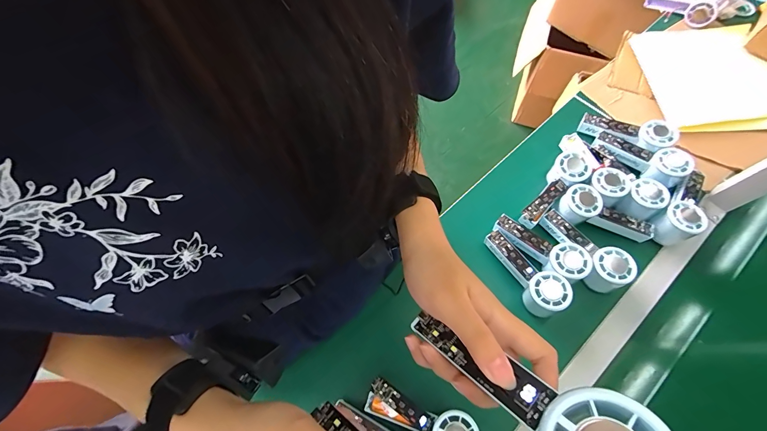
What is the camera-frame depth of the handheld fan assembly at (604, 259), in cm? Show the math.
Opposite edges: (539, 220), (636, 276)
True span across the view ≈ 17.7 cm
Apparent span = √((636 − 539)² + (276 − 220)²) = 112 px
Focal length ≈ 340 px
Distance from the camera = focal length × true span ÷ apparent span = 340 × 17.7 ÷ 112 = 53.7 cm
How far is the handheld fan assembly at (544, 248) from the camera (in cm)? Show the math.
Opposite edges: (495, 222), (589, 272)
True span across the view ≈ 17.0 cm
Apparent span = √((589 − 495)² + (272 − 222)²) = 106 px
Distance from the camera = focal length × true span ÷ apparent span = 340 × 17.0 ÷ 106 = 54.5 cm
